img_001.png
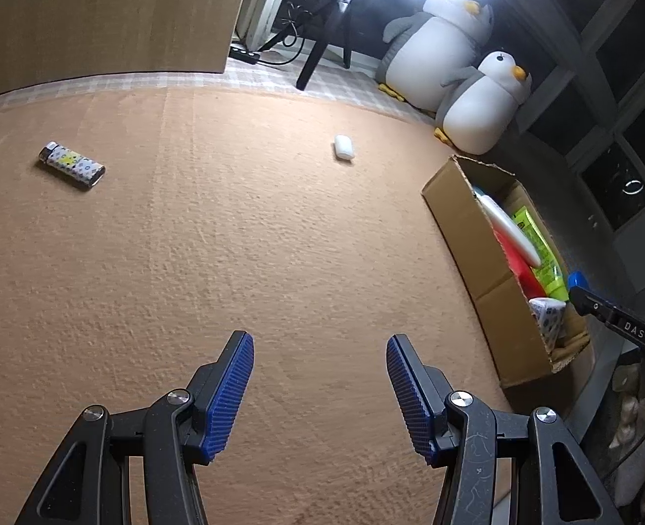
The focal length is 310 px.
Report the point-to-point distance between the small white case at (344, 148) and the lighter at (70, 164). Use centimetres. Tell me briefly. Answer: It's about 28.6 cm.
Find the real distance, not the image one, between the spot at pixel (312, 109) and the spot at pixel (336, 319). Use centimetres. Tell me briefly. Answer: Around 28.6 cm.
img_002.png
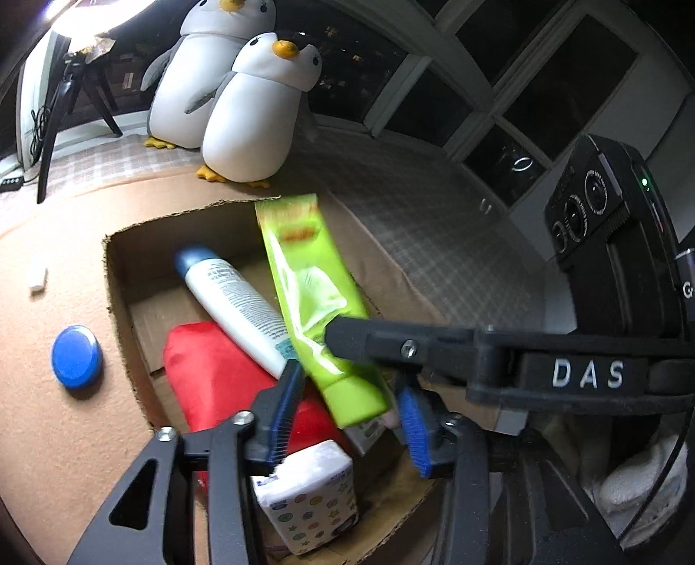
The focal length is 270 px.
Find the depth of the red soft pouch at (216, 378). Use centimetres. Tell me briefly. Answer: Somewhere near 13.6 cm.
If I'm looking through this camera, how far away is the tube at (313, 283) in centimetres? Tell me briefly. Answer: I'd estimate 12.8 cm.
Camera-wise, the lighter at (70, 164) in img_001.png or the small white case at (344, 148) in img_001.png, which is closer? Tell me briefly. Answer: The lighter is nearer the lens.
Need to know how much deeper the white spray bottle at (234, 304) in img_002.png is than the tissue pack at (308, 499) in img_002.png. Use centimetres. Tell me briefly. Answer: I'd say 6.1 cm.
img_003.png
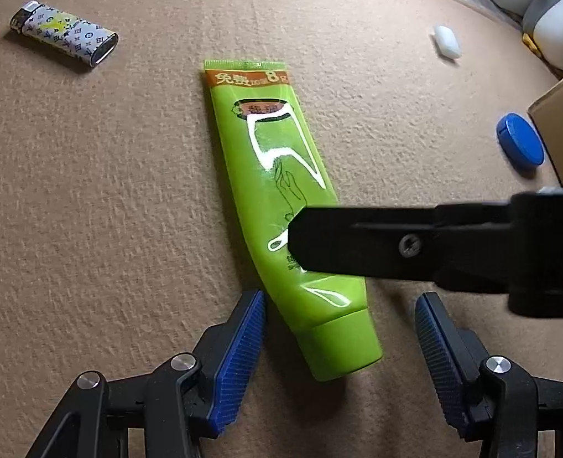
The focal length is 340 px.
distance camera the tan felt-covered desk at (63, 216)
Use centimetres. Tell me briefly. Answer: 11.9 cm from the camera.
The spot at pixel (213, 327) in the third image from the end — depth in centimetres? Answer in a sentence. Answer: The spot at pixel (213, 327) in the third image from the end sits about 19.1 cm away.
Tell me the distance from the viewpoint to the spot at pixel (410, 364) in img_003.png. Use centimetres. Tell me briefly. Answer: It's about 13.9 cm away.
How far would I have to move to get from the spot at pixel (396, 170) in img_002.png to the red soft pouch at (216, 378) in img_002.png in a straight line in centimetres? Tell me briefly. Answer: Roughly 66.3 cm in a straight line.
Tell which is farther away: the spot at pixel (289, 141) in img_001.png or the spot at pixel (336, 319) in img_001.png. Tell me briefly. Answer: The spot at pixel (289, 141) in img_001.png is further away.
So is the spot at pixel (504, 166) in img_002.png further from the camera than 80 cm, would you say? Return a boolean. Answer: True
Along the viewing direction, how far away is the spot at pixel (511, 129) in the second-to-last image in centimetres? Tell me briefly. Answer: 100.9 cm or so.
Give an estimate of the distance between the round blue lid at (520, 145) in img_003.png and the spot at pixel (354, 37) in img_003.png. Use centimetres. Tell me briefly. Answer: I get 15.0 cm.
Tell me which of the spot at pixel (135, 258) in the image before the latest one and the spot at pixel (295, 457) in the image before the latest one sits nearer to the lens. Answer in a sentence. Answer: Pretty sure it's the spot at pixel (295, 457) in the image before the latest one.
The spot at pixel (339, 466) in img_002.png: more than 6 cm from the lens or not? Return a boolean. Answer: True
